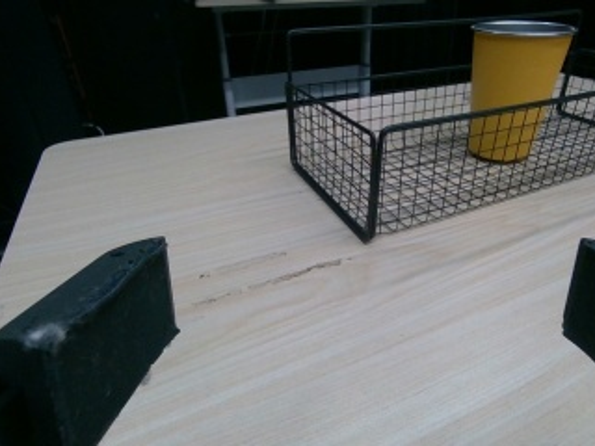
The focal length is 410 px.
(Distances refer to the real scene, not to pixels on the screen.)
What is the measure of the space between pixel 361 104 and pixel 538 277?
38.2cm

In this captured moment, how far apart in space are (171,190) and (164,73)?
1737 millimetres

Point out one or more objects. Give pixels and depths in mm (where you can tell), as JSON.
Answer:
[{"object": "basket", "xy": [333, 158]}, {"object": "cup", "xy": [512, 88], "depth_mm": 328}]

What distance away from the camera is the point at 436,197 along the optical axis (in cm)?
32.0

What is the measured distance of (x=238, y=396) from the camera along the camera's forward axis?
7.20 inches

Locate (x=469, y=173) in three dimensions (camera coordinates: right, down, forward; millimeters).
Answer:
(157, -45, 355)

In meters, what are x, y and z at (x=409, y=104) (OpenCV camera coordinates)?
(0.157, -0.164, 0.549)

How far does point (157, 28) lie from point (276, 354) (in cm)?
193.5

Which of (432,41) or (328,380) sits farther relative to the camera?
(432,41)

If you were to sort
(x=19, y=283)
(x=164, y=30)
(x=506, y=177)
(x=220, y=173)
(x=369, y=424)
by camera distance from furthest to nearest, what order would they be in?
(x=164, y=30), (x=220, y=173), (x=506, y=177), (x=19, y=283), (x=369, y=424)

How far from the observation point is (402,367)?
0.618ft

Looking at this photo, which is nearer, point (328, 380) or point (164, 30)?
point (328, 380)

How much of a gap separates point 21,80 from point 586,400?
62.75 inches

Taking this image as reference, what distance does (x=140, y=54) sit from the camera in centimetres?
182.4

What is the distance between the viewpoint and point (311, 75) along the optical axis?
6.814ft

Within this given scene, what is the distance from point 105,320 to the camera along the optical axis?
0.067 metres

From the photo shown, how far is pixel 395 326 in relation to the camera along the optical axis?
21.0 cm

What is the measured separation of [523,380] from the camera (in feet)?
0.577
